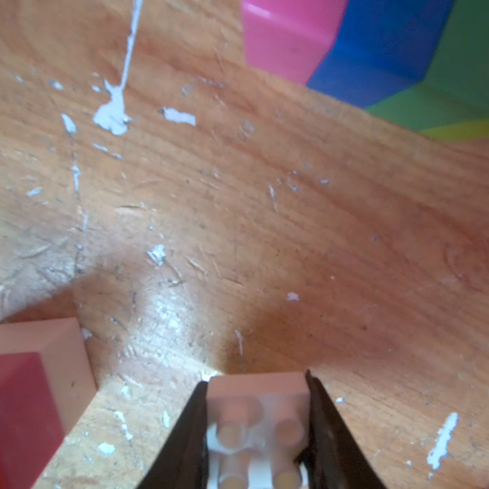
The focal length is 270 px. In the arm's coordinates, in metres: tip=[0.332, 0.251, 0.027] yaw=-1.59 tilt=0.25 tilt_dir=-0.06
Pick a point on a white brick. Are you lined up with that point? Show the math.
White brick: pixel (256, 428)
Spot straight below the gripper: (260, 394)
Error right in the picture: about -0.001 m
Error up in the picture: about 0.001 m
Picture right, in the arm's axes = (cos(yaw), sin(yaw)) = (cos(-1.59), sin(-1.59)) = (-0.019, -1.000)
Picture up, in the arm's axes = (-sin(yaw), cos(yaw)) = (1.000, -0.019)
Move = error right * picture right + error up * picture up = -0.001 * (-0.019, -1.000) + 0.001 * (1.000, -0.019) = (0.001, 0.001) m
New position = tip + move = (0.332, 0.251) + (0.001, 0.001) = (0.333, 0.252) m
Length of the move = sqrt(0.001^2 + 0.001^2) = 0.001 m
Lined up (within 0.02 m)? 0.001 < 0.02, so yes
